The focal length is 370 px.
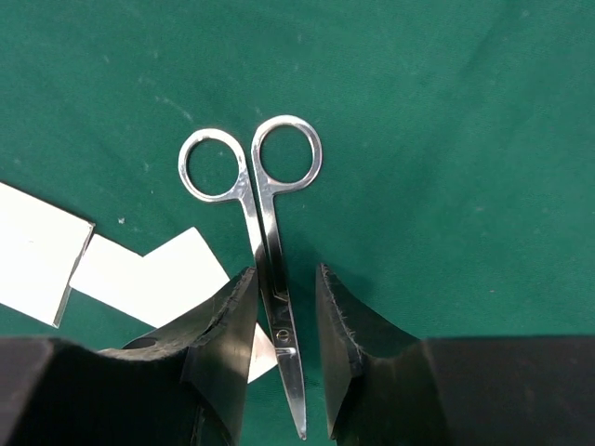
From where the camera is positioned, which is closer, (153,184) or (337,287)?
(337,287)

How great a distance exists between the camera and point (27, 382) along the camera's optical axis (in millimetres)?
32

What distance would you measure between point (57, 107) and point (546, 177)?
179 mm

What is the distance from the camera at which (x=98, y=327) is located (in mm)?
151

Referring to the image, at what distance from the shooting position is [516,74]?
0.123m

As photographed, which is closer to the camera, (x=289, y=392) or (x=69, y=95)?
(x=69, y=95)

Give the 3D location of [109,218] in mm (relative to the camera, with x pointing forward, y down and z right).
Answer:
(141, -3, -73)

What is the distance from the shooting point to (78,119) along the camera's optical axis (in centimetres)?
13.3

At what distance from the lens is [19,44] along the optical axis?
0.128m

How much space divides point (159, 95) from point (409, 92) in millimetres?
88

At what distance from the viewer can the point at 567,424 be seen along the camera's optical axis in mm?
29

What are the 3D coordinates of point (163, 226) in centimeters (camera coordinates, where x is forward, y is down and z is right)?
(14.1, 0.0, -5.2)

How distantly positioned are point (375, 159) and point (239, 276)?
6.4cm

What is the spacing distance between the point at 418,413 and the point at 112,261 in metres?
0.140

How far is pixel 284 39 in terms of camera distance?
12.4 centimetres

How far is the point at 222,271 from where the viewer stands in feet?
0.472

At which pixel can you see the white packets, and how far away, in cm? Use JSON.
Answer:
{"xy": [138, 269], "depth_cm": 14.5}
